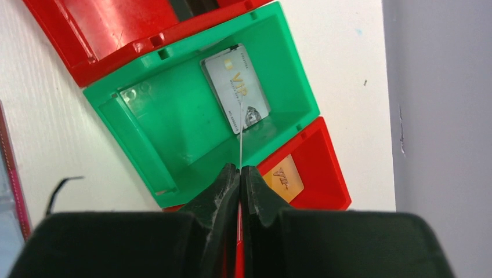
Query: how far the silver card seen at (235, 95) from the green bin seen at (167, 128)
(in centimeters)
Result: Approx. 8.3 cm.
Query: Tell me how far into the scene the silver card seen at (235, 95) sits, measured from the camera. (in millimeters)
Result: Approx. 283 mm.
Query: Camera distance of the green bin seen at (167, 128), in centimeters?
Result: Approx. 25.7 cm.
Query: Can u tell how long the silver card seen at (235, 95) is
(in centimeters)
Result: Approx. 9.0 cm.
